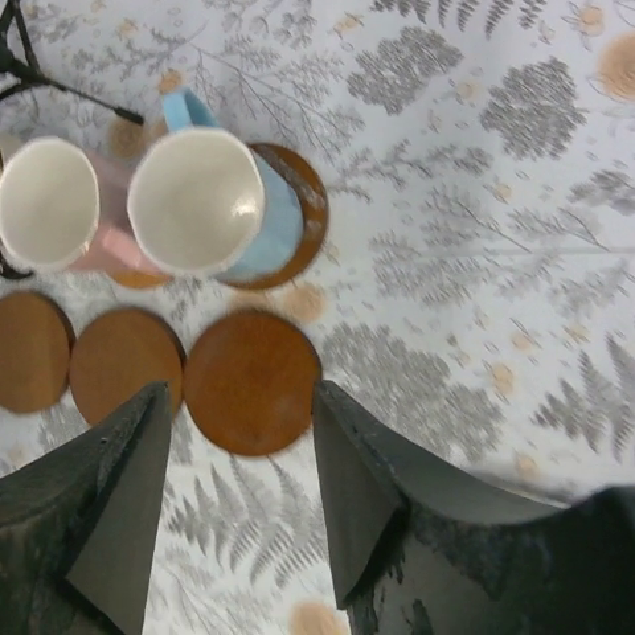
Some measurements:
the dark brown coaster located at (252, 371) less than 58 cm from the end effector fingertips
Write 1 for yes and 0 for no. 1
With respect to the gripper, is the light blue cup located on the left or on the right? left
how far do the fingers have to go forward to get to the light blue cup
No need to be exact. 16 cm
